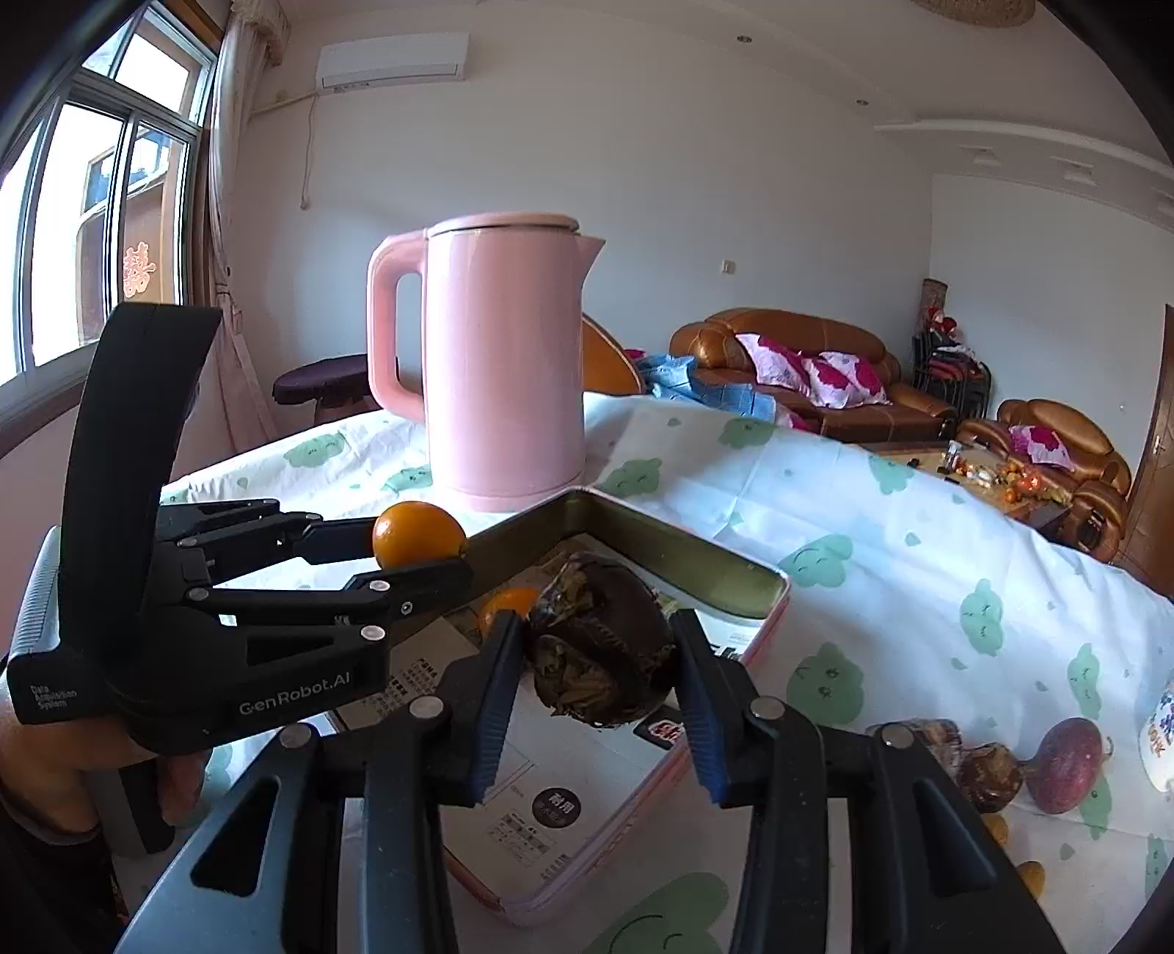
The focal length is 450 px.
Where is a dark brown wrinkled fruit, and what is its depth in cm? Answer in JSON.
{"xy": [601, 641], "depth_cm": 9.9}
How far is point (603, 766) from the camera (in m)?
0.17
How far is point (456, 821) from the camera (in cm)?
13.7
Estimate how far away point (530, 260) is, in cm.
27.8
